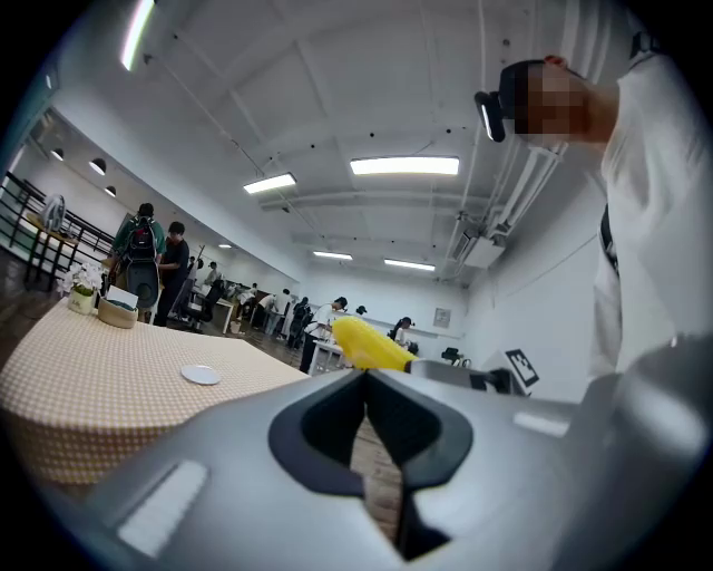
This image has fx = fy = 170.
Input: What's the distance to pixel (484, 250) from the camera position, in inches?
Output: ~99.7 in
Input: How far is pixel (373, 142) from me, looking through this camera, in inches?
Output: ~82.3 in
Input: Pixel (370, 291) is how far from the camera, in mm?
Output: ~5160 mm
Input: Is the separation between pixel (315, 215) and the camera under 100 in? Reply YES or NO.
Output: NO
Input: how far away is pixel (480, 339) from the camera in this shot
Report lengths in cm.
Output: ~302.4 cm
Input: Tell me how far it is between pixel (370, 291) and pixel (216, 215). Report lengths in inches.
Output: ~179.4 in
